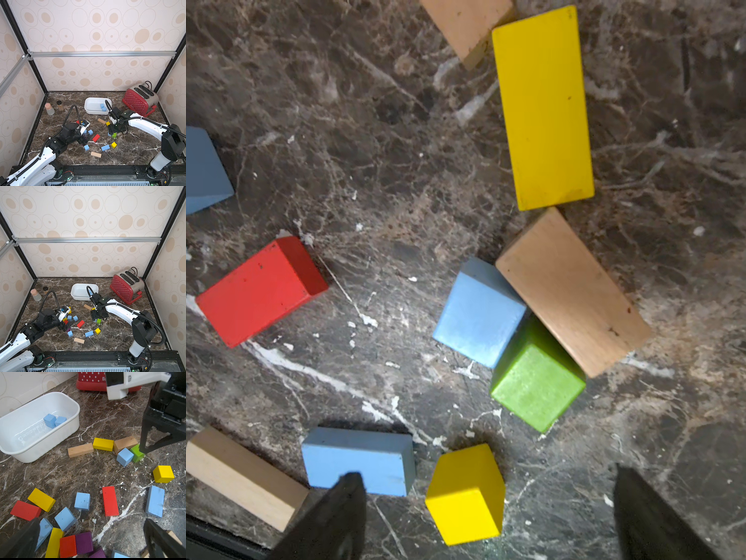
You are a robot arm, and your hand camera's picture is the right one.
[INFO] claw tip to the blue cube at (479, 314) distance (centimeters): 5.9
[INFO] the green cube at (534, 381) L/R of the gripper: right
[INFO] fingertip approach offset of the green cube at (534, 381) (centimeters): 4.8
